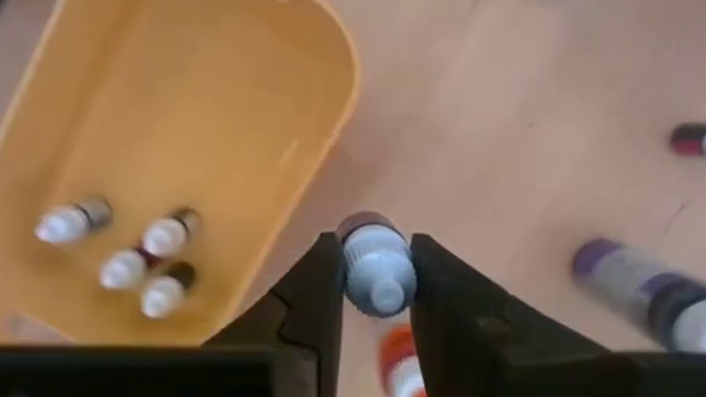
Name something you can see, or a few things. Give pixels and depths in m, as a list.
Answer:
- red cap (403, 373): 0.190 m

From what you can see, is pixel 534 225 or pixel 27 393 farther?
pixel 534 225

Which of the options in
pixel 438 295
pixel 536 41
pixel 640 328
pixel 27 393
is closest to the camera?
pixel 27 393

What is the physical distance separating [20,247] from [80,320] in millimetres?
55

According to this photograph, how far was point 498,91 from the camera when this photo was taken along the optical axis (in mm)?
254

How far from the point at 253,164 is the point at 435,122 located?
0.105 meters

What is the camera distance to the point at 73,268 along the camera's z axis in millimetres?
256

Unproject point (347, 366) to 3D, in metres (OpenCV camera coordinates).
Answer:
(-0.004, 0.103, 0.281)

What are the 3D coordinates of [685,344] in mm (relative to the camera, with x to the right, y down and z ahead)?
(136, 60, 193)

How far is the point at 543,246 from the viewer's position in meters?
0.270

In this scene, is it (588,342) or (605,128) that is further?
(605,128)

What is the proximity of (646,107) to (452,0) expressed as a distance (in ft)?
0.403

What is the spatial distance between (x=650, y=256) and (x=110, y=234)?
0.315 m

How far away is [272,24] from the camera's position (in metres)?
0.242

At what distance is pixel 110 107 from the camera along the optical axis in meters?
0.250

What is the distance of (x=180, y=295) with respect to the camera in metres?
0.240

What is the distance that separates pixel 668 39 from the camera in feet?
0.823

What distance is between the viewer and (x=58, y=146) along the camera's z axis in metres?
0.248
